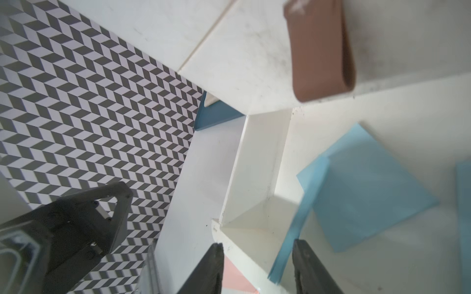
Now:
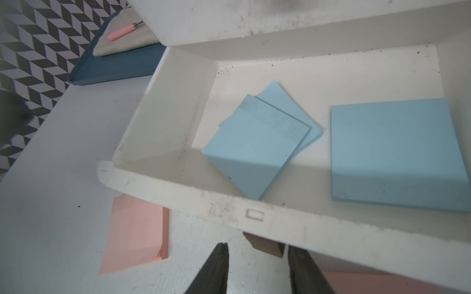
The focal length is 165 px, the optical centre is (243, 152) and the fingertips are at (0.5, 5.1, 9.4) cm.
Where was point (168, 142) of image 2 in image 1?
[258, 197]
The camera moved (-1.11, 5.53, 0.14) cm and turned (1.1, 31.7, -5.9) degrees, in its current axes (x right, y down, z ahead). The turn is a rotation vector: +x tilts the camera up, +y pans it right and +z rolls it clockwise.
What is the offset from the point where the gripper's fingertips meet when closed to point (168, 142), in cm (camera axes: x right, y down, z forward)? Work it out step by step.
In image 1: (258, 197)
Lens distortion: small
Without the rotation = (258, 197) rotated by (-1.1, -31.7, 5.9) degrees = (155, 202)
Parallax in y = 202 - 142 = 60 px
Pixels from centre = 202 - 152 = 50 px
Depth = (focal length * move down - pixels from centre * move ahead) / parallax = (165 * 5.53 - 50 * 0.14) / 60 = (912.45 - 7) / 60 = 905.45 / 60 = 15.1 cm
Right of the camera = (x - centre x) * depth / focal length = (168 - 243) * 15.1 / 165 = -6.9 cm
Down from the camera = (y - centre y) * depth / focal length = (142 - 152) * 15.1 / 165 = -0.9 cm
From the fingertips = (right, down, depth) - fingertips = (-6.9, -0.9, 15.1) - (0.5, 5.1, 9.4) = (-7.4, -6.0, 5.7) cm
Between the fingers? no
